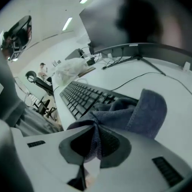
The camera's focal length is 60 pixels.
the keyboard at (84, 98) / pixel (111, 58) distance ... 0.467 metres.
depth at pixel (115, 96) ... 0.155 metres.
depth reading for pixel (92, 73) ... 0.393 metres.
distance between pixel (125, 134) and pixel (115, 96) ... 0.106 metres.
the keyboard at (84, 98) z distance from camera ... 0.201 metres.
pixel (111, 58) camera range ... 0.450 metres.
